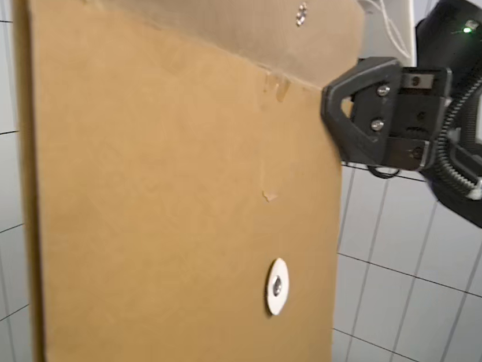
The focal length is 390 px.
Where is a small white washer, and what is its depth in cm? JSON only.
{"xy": [277, 290], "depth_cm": 19.0}
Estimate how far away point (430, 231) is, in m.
0.68
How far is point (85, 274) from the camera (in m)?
0.09
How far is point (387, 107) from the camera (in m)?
0.26
